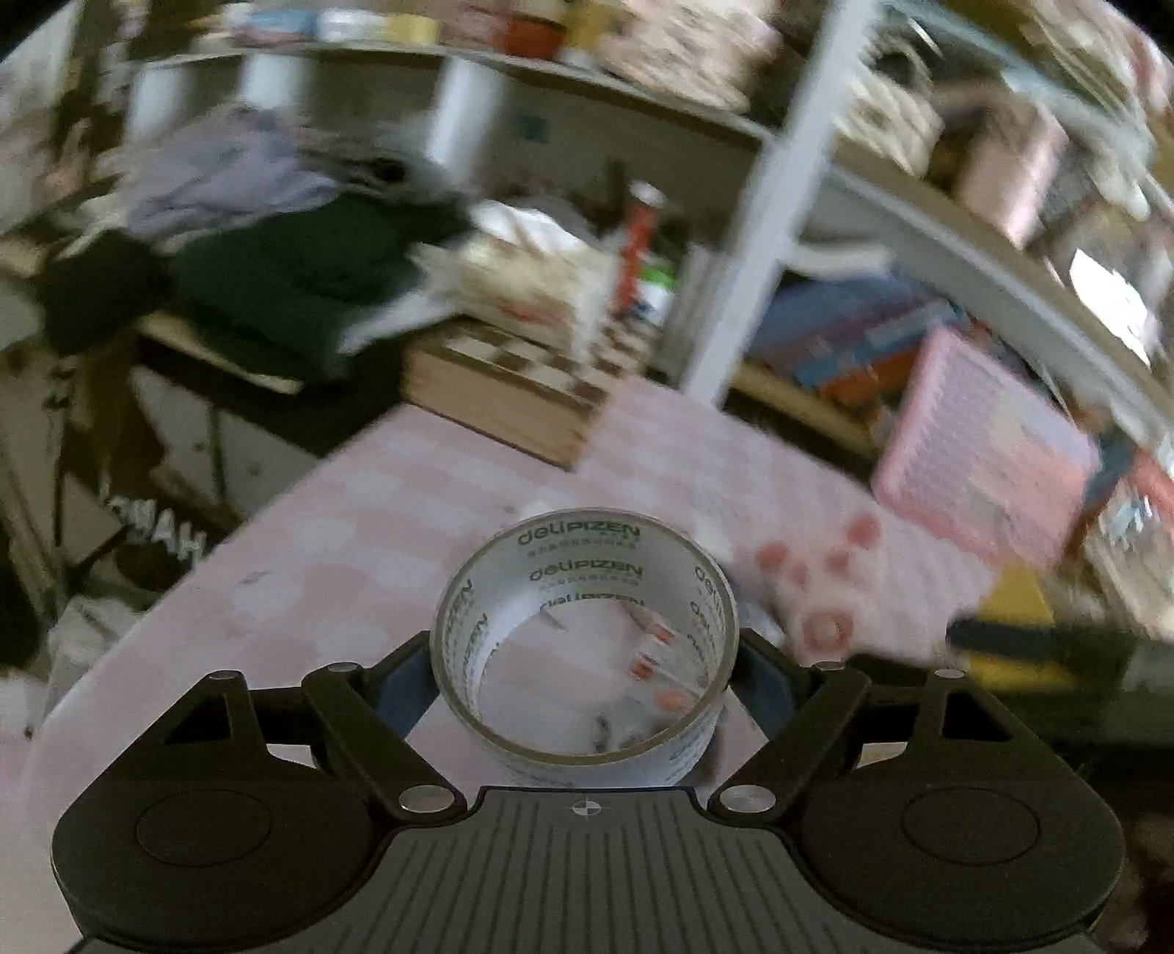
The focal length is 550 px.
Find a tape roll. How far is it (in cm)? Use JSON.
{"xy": [560, 558], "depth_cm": 16.7}
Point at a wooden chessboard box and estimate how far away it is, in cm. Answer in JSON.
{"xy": [519, 392], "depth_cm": 37.8}
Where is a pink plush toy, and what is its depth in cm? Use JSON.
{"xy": [821, 584], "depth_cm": 29.4}
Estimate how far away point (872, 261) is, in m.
0.495
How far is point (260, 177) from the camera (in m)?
0.369
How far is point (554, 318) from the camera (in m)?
0.413
